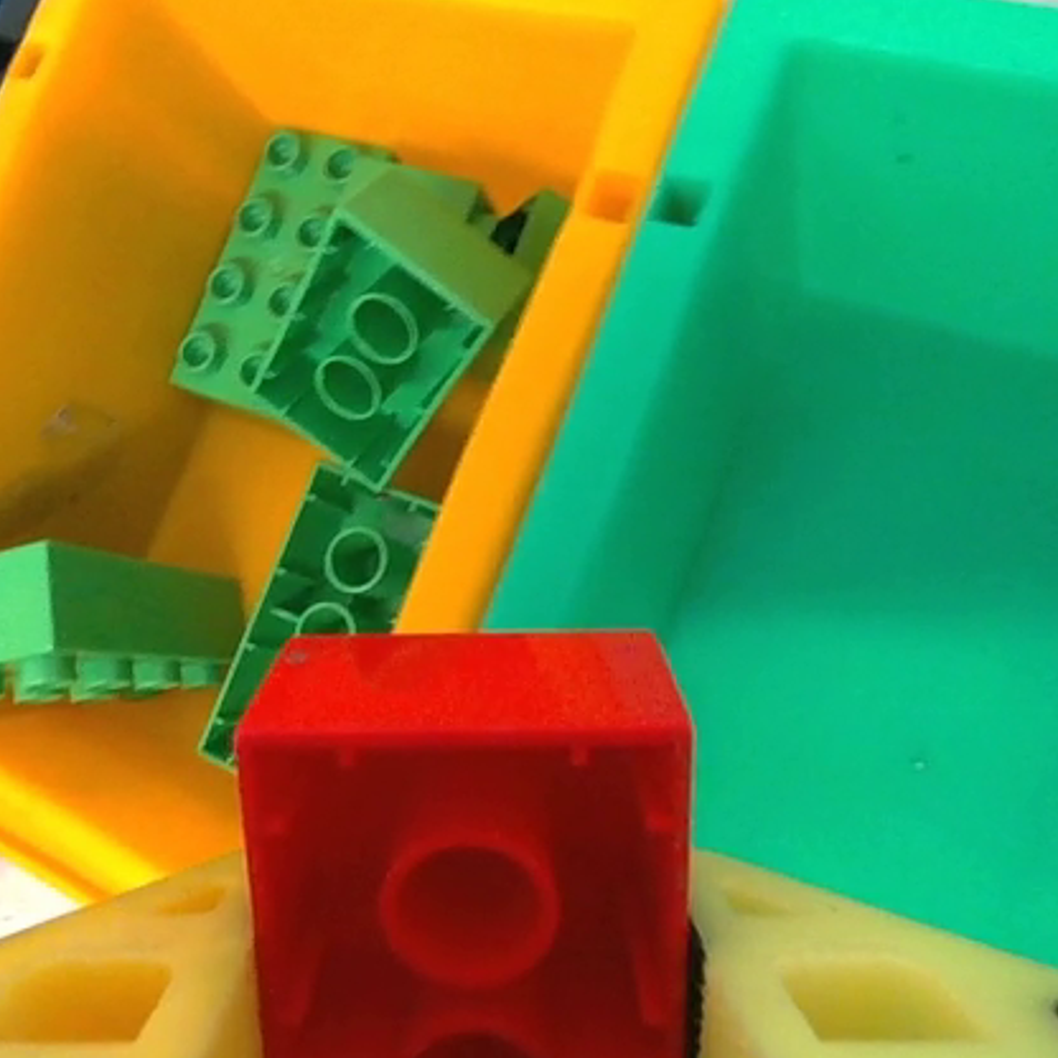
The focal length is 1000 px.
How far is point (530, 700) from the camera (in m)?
0.07
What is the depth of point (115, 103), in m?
0.19
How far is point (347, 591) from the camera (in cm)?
19.7
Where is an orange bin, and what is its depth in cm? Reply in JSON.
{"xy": [19, 418], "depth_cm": 19.2}
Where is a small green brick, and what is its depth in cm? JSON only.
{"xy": [357, 540], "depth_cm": 20.0}
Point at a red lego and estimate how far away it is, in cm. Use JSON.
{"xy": [464, 802], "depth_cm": 6.8}
